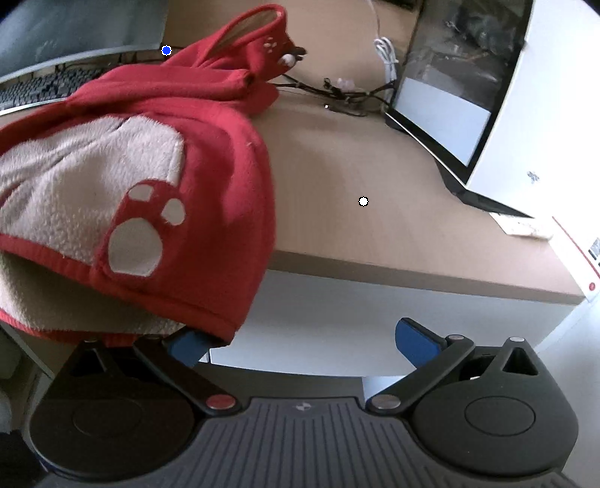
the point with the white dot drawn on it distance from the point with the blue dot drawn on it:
61.9 centimeters
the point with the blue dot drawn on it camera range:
47.4 centimeters
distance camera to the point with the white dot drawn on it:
24.3 centimeters
